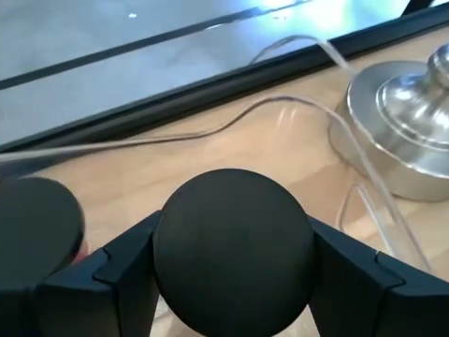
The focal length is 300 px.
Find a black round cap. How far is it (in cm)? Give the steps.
Pixel: (233, 234)
Opposite edges: (153, 252), (313, 252)
Span in the image = 313 - 153 = 160 px
Physical span: about 4.4 cm
Distance = focal length * physical span / span in the image = 300 * 4.4 / 160 = 8.2 cm
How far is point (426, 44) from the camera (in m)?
0.345
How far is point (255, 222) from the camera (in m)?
0.085
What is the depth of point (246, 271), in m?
0.081
